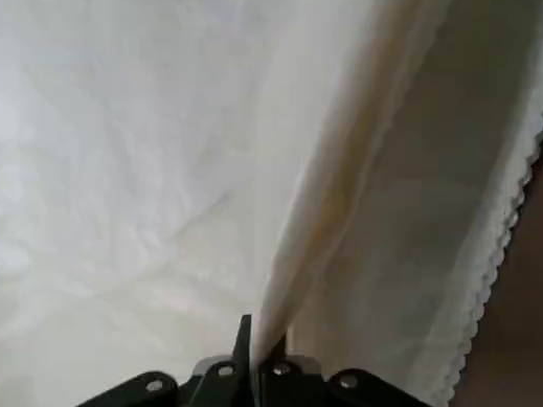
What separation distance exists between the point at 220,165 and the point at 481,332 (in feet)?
0.42

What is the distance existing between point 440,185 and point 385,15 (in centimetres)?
6.0

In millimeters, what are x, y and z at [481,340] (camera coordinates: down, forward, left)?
(49, 143, -75)

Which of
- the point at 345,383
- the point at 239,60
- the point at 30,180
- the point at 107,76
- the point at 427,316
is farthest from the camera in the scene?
the point at 30,180

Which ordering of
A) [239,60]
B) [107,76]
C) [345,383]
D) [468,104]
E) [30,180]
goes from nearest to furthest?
1. [345,383]
2. [468,104]
3. [239,60]
4. [107,76]
5. [30,180]

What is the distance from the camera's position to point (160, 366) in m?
0.25

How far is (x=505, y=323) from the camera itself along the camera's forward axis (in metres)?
0.14

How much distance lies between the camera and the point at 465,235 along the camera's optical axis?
138mm

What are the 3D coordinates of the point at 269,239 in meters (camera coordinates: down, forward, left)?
(0.016, 0.185, 0.001)

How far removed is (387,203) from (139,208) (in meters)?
0.14

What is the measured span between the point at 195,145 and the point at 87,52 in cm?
8.8

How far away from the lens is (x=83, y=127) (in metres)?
0.24

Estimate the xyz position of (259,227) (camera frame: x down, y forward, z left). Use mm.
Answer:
(11, 185, 5)

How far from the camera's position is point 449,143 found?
0.13m

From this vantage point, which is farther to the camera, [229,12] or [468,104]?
[229,12]

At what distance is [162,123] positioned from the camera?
0.20 m

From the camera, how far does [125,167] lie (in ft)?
0.75

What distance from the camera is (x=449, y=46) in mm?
126

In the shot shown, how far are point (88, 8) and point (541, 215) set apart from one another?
230 mm

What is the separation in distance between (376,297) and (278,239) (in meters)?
0.04

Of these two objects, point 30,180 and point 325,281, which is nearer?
point 325,281

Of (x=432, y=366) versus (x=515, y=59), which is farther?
(x=432, y=366)

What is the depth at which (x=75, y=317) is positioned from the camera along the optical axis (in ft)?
0.96
